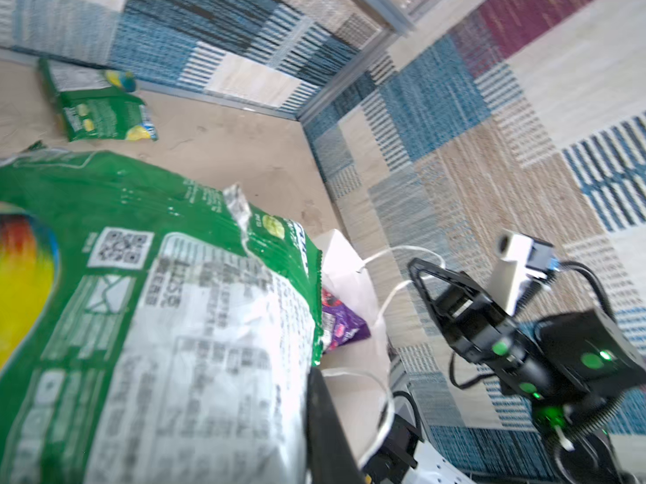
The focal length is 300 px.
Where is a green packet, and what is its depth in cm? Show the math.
Location: (94, 102)
Edge pixels: (97, 69), (98, 138)
Size in the image = sqrt((98 - 97)^2 + (138 - 69)^2) = 69 px
Real size ≈ 11.8 cm
Depth = focal length * real size / size in the image = 300 * 11.8 / 69 = 51.3 cm
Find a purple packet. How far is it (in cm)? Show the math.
Location: (344, 326)
Edge pixels: (329, 293), (347, 342)
Size in the image = sqrt((347 - 329)^2 + (342 - 293)^2) = 52 px
Real size ≈ 6.8 cm
Depth = focal length * real size / size in the image = 300 * 6.8 / 52 = 39.2 cm
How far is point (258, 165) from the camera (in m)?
0.731
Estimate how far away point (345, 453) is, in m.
0.061
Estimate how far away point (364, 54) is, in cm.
80.2
